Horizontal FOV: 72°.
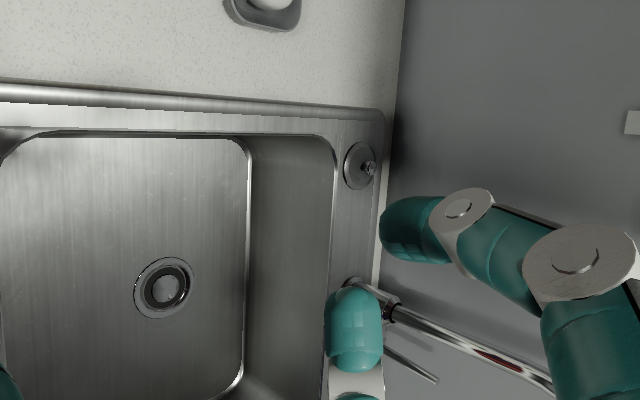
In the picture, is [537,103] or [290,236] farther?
[290,236]

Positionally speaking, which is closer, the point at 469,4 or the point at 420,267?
the point at 469,4

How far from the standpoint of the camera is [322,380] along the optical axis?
0.646m

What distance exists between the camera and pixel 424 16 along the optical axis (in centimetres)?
60.6

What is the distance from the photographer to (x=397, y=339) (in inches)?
27.21

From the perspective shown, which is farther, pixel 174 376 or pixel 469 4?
pixel 174 376

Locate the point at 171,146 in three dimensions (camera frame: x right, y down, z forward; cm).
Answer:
(-20.1, -7.2, 59.7)

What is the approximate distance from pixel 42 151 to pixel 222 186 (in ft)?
0.789

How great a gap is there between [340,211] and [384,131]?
0.447ft

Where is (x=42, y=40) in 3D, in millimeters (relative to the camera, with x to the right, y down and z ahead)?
(-208, -120, 331)

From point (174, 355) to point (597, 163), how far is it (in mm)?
614

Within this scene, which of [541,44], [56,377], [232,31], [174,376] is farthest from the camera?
[174,376]

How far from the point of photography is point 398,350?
2.269 ft

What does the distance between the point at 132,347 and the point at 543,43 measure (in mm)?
651

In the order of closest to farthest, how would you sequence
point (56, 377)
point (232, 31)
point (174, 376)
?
point (232, 31)
point (56, 377)
point (174, 376)

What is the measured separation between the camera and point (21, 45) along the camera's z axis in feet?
1.057

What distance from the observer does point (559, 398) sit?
0.063 meters

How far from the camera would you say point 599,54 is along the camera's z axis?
466 millimetres

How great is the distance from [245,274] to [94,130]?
1.345 ft

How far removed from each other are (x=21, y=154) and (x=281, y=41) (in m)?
0.308

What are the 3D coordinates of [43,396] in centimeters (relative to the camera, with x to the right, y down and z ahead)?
(-33.9, 24.1, 54.0)

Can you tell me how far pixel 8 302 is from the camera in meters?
0.495

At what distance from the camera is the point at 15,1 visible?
31.5cm
